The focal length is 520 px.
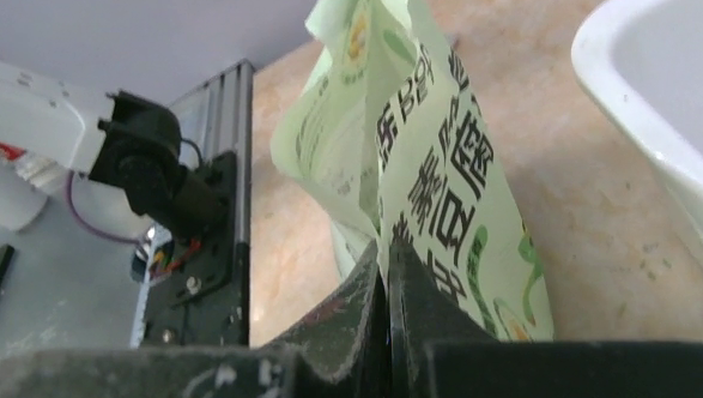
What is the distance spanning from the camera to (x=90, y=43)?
75.9 centimetres

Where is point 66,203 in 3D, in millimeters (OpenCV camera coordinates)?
(-411, 5, 797)

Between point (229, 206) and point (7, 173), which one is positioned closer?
point (229, 206)

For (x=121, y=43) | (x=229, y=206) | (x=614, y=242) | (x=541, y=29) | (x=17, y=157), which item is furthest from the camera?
(x=17, y=157)

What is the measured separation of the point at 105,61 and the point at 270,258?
471mm

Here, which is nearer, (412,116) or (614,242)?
(412,116)

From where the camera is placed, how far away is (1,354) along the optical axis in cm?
62.7

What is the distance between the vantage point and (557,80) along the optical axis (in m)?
0.434

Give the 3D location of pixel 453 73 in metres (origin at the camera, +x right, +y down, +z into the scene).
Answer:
(0.034, -0.042, 0.170)

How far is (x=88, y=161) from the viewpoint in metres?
0.468

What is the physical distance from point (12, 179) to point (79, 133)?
429 mm

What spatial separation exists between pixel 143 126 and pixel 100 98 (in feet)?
0.139

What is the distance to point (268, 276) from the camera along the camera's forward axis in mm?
484

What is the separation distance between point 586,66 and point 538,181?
0.171 m

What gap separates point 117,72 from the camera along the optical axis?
2.605ft

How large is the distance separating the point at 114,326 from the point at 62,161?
18.3 cm

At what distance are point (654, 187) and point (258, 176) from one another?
1.325 ft

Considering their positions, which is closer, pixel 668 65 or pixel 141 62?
pixel 668 65

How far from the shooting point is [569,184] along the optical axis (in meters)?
0.367

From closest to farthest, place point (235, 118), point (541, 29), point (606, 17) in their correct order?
point (606, 17) < point (541, 29) < point (235, 118)

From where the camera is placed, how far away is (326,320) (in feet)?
0.295

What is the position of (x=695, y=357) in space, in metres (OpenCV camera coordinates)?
(0.023, 0.011, 0.033)

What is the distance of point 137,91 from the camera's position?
0.818 m
